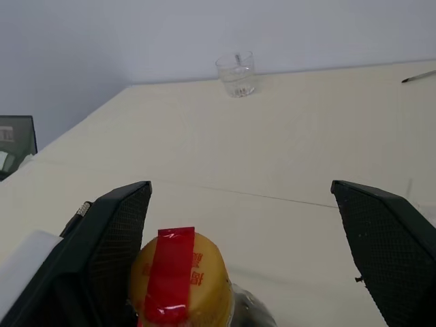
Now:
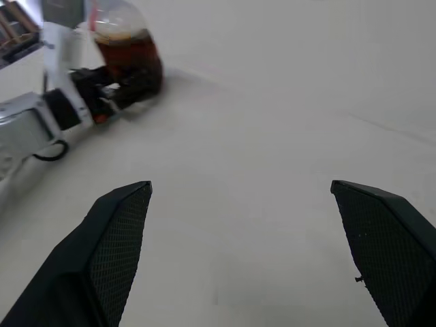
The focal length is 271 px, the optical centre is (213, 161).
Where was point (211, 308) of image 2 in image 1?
out of view
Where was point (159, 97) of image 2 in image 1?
hidden
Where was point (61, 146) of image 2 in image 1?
hidden
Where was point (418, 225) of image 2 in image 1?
on the gripper
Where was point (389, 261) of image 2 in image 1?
on the gripper
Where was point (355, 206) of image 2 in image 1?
on the gripper
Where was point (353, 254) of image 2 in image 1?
on the gripper
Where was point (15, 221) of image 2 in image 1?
out of view
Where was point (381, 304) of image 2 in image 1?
on the gripper
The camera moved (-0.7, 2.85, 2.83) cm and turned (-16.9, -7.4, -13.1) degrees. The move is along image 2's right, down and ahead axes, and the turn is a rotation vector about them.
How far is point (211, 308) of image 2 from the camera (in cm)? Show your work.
In image 1: out of view, so can't triangulate
Depth ≈ 17.2 cm
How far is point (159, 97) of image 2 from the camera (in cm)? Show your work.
In image 1: hidden, so can't triangulate
Depth ≈ 39.4 cm
